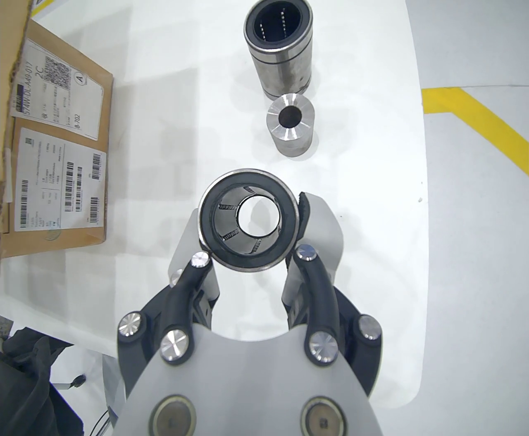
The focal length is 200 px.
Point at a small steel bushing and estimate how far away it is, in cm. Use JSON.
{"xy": [292, 125], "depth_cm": 15.9}
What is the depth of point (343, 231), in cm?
18.6
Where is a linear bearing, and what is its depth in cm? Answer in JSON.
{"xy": [225, 242], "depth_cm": 10.6}
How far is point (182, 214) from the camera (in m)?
0.232
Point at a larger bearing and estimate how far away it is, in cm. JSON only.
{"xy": [277, 49], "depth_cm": 13.4}
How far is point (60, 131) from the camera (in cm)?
20.0
